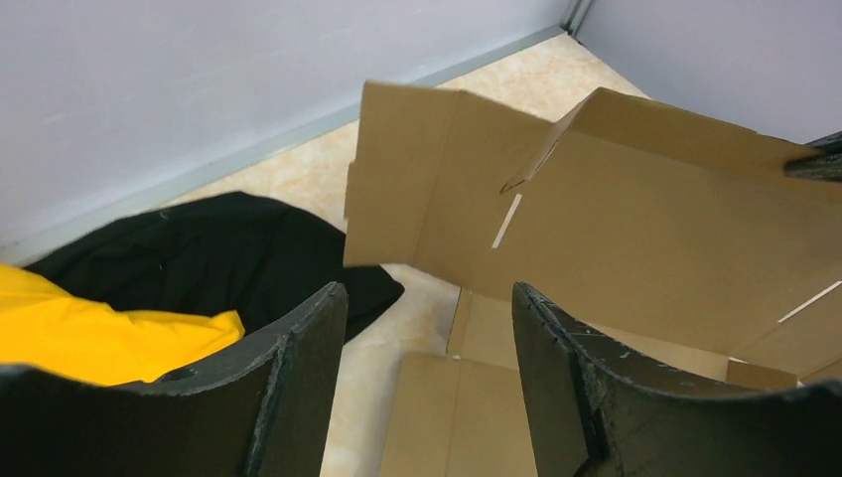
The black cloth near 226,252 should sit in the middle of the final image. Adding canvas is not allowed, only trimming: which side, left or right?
right
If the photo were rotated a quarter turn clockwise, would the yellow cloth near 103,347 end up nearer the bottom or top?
top
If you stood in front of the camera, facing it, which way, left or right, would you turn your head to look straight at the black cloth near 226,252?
right
